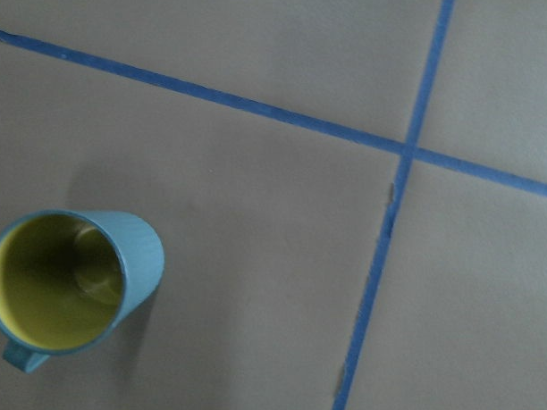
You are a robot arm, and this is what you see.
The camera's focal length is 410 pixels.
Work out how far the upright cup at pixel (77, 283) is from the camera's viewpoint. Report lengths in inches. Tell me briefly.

Approximately 12.1in.

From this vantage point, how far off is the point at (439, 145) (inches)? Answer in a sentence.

I'd say 12.8in.

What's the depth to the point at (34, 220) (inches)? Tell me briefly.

Approximately 9.8in.

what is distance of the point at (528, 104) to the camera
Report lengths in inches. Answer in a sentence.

I'd say 12.8in.

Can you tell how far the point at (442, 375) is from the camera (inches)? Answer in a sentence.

The depth is 12.9in.

